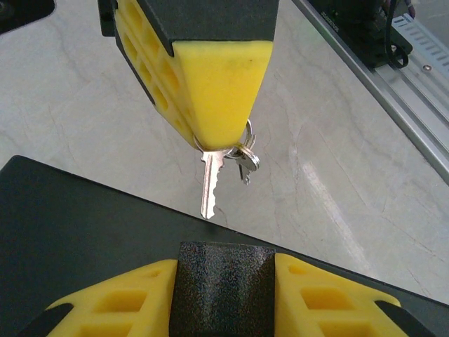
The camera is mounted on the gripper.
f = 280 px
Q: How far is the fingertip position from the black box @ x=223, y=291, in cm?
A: 1.1 centimetres.
